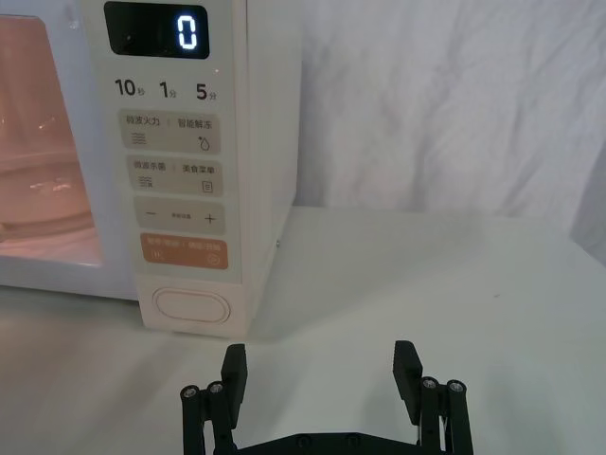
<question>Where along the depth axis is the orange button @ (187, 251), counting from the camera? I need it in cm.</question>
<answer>24.5 centimetres</answer>
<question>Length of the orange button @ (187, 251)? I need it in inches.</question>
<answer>2.3 inches</answer>
